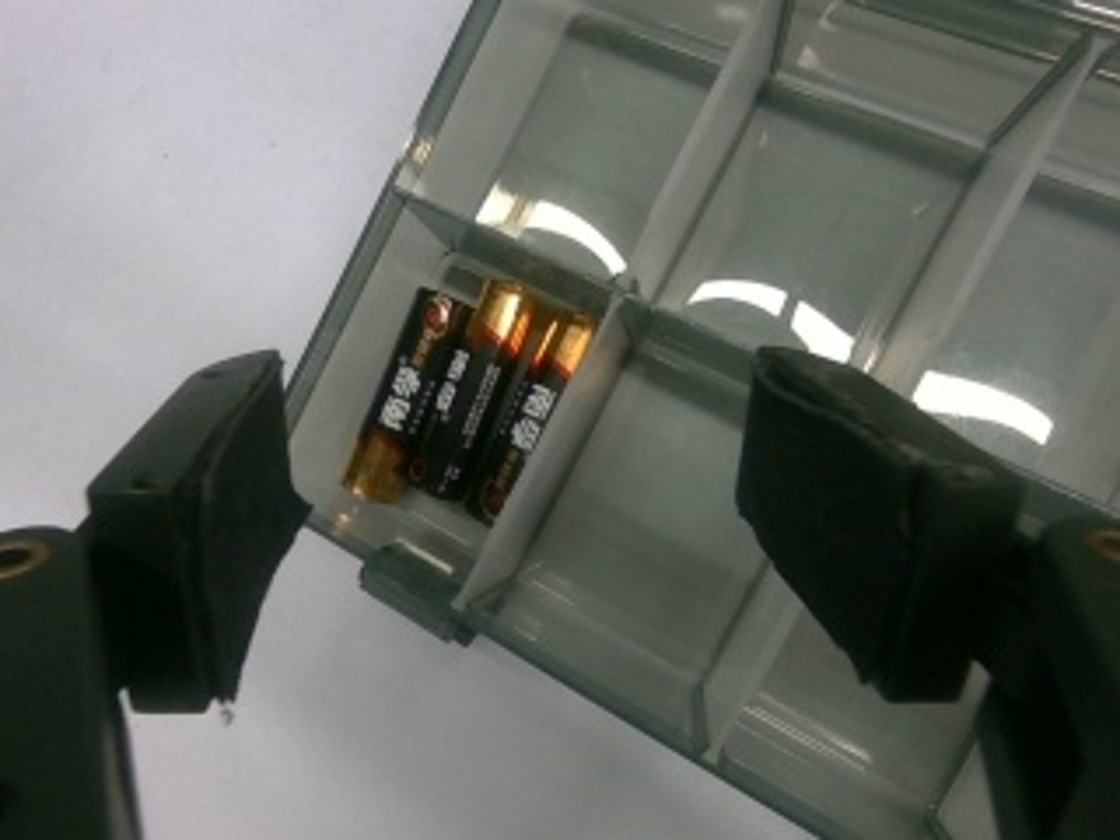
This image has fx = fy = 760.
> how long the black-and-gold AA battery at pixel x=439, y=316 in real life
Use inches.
1.9 in.
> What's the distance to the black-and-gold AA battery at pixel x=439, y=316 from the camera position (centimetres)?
16.6 cm.
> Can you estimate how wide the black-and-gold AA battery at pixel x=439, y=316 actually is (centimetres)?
1.3 cm.
